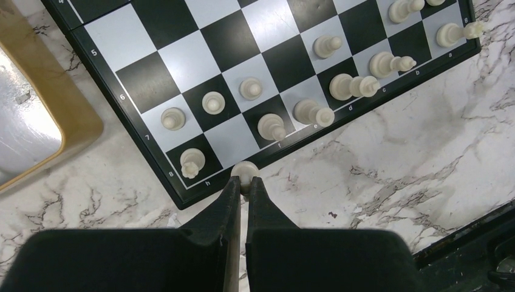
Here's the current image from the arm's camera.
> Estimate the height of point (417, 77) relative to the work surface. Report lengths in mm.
16 mm.
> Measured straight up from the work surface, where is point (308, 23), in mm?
17 mm.
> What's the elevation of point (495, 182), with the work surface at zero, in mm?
0 mm.
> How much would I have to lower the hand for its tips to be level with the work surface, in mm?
72 mm.
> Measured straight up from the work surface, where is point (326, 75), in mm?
17 mm.
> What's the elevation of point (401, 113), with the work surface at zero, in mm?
0 mm.
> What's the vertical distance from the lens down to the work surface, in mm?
211 mm.
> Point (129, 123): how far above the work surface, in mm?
16 mm.
